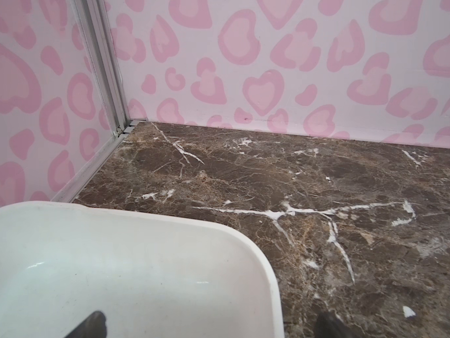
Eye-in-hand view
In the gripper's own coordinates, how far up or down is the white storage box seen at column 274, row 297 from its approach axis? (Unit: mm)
down: 25
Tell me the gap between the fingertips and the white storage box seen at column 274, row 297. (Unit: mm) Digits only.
56
